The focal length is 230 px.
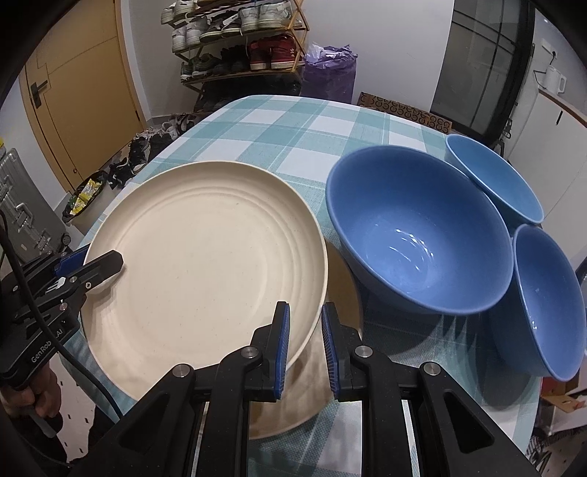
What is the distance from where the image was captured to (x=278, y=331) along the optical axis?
0.300 ft

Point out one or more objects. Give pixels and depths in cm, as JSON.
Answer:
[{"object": "cream plate", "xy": [206, 264], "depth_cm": 16.2}]

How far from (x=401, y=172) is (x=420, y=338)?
0.523 ft

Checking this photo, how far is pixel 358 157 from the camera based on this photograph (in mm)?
180

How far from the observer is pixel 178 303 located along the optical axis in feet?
0.47

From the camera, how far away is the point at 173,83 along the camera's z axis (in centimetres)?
109.6

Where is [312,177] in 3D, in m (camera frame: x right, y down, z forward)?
(0.012, -0.100, 0.286)

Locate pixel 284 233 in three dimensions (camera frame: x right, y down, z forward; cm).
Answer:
(-1.5, -1.5, 17.1)

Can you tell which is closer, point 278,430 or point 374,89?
point 278,430

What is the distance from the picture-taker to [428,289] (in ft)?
0.61

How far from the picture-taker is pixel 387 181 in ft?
0.67

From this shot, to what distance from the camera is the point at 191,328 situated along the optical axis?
136mm

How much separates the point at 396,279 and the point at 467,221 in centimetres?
9.5

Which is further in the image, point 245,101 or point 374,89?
point 374,89

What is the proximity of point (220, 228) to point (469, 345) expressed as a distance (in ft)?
0.84

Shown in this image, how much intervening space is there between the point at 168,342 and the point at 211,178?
14.2 centimetres

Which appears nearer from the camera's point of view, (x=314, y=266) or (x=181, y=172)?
(x=314, y=266)

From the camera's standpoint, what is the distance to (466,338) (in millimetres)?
170
